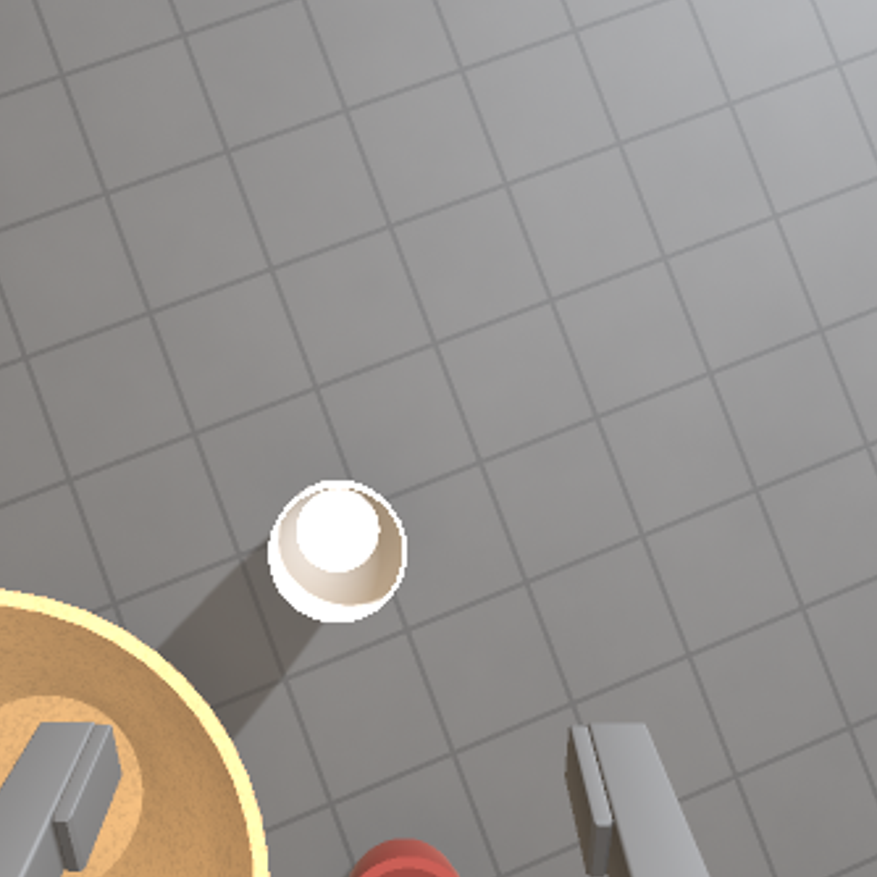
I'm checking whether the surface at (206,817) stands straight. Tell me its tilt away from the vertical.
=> 36°
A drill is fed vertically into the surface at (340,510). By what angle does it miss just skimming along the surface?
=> 90°
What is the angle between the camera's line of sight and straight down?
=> 7°
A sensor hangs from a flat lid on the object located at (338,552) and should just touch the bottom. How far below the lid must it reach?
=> 6.0 cm
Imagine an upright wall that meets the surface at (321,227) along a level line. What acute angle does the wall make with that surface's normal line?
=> 0°
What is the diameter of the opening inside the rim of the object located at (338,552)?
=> 4.5 cm
